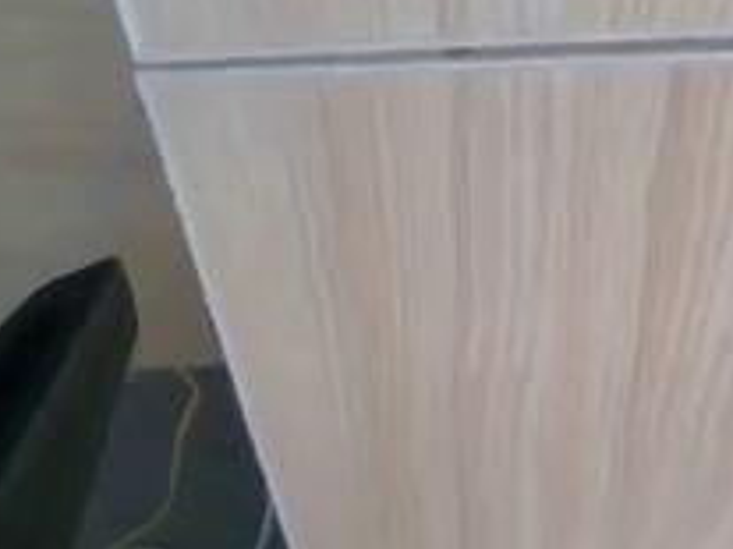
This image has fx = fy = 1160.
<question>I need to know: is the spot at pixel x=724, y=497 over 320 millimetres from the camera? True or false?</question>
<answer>true</answer>
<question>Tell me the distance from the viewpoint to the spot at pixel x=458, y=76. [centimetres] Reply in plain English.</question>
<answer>The z-distance from the camera to the spot at pixel x=458, y=76 is 35.1 centimetres.</answer>
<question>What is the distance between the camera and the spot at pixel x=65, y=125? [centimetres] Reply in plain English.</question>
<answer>From where the picture was taken, the spot at pixel x=65, y=125 is about 117.9 centimetres away.</answer>
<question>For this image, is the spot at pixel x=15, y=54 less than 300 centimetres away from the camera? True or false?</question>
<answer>true</answer>
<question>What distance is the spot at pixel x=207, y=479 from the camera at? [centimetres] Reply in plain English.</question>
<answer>The camera is separated from the spot at pixel x=207, y=479 by 130.9 centimetres.</answer>
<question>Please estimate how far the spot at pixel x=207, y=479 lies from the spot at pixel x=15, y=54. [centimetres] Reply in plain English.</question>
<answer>As the crow flies, the spot at pixel x=207, y=479 to the spot at pixel x=15, y=54 is 49.2 centimetres.</answer>
